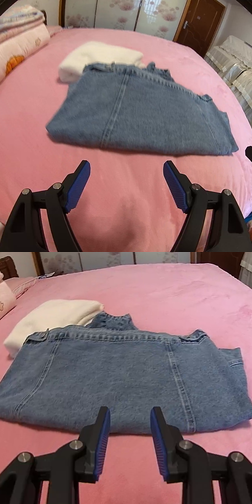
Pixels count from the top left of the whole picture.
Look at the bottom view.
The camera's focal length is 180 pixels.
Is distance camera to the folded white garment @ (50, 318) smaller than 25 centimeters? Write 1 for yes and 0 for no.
0

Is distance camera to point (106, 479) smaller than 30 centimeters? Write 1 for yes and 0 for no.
1

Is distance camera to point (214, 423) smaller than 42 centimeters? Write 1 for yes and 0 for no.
1

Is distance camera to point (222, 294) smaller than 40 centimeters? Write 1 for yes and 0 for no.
0

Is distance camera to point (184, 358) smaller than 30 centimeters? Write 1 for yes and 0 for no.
0

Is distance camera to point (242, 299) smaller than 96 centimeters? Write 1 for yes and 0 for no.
1

